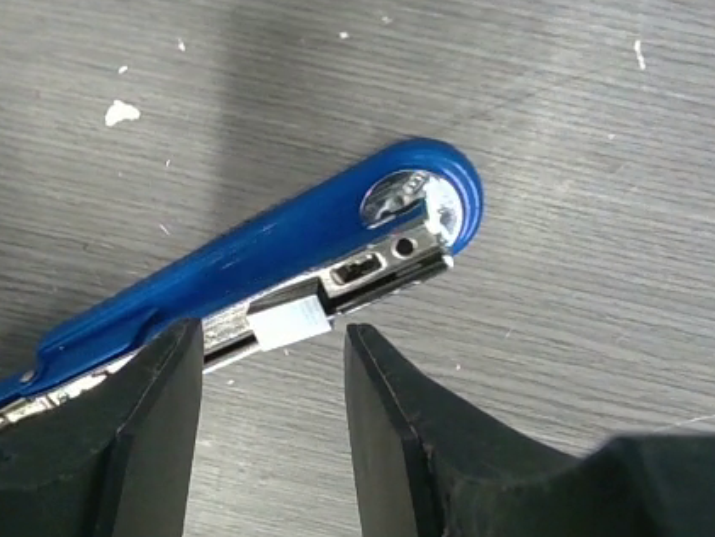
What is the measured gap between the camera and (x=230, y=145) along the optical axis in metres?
0.19

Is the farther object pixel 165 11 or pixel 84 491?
pixel 165 11

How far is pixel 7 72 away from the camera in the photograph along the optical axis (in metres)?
0.18

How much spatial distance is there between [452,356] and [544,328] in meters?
0.03

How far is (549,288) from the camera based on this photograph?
0.698 ft

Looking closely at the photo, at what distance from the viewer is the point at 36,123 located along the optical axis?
0.19m

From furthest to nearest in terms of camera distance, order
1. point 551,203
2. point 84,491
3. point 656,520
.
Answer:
1. point 551,203
2. point 84,491
3. point 656,520

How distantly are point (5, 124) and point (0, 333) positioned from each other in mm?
76

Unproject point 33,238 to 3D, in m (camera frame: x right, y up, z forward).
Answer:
(-0.104, 0.010, 0.205)

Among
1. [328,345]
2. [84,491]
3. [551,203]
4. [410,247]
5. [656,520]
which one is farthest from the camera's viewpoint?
[328,345]

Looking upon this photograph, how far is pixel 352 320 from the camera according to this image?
21.7cm

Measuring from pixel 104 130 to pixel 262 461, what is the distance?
0.13 meters

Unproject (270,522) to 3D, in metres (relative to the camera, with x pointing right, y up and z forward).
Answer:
(-0.034, -0.098, 0.256)

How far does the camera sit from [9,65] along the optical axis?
0.594ft

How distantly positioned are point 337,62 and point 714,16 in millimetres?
97

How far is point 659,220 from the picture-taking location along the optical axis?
0.667 feet

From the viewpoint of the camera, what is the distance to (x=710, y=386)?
22.8 centimetres

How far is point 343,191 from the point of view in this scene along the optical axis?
0.643 feet

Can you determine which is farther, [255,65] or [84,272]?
[84,272]

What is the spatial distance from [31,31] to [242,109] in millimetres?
63

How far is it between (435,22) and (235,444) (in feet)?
0.51

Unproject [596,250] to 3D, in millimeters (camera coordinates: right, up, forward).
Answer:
(71, 5, 207)
